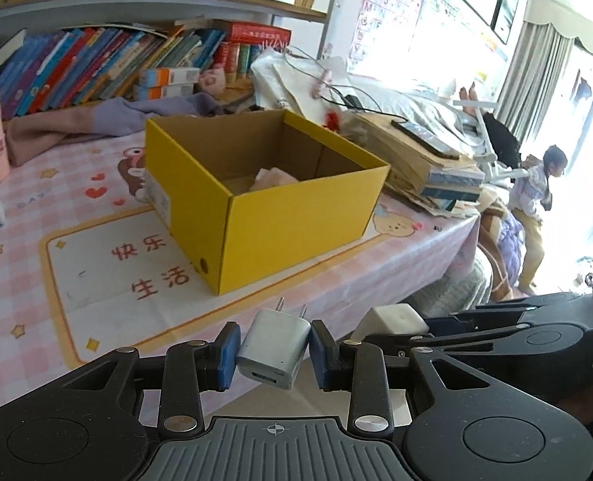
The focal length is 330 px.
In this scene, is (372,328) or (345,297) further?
(345,297)

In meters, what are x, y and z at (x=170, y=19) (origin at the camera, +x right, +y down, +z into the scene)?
(-0.337, -0.619, 0.704)

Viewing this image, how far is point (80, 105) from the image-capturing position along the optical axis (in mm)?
599

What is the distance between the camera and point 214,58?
763 millimetres

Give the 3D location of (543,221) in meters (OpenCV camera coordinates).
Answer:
(1.648, -0.135, 1.712)

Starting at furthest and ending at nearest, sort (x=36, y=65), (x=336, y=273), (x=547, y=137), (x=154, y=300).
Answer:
(x=547, y=137) > (x=36, y=65) > (x=336, y=273) > (x=154, y=300)

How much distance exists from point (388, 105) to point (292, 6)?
0.758m

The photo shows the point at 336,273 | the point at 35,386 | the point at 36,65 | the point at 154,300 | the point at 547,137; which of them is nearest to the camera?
the point at 35,386

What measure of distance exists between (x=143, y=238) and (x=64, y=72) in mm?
532

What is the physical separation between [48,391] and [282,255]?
298 millimetres

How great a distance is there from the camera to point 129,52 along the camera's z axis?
0.604 meters

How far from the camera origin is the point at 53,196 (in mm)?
378

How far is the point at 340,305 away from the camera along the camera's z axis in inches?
15.88

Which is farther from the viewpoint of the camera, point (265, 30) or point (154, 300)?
point (265, 30)

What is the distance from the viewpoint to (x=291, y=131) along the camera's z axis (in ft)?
1.669

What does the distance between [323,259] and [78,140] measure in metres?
0.528

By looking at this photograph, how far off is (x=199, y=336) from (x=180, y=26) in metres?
0.746

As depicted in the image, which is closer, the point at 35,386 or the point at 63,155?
the point at 35,386

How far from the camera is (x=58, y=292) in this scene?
10.35 inches

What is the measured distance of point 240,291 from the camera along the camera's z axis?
1.087 feet

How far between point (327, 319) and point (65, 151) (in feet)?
1.805

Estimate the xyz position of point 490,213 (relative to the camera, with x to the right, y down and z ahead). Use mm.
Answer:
(865, -123, 1266)

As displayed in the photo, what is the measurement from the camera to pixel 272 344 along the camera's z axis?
0.125 m
